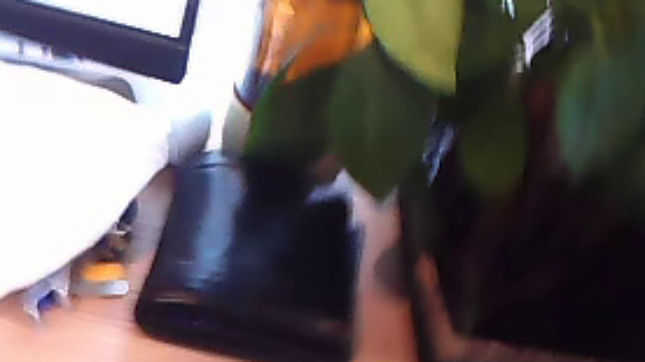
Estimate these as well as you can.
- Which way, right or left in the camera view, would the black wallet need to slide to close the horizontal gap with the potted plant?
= right
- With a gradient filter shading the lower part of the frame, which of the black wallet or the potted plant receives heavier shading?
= the black wallet
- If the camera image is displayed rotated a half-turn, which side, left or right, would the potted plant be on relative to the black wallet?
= left
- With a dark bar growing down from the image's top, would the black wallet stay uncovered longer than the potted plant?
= yes
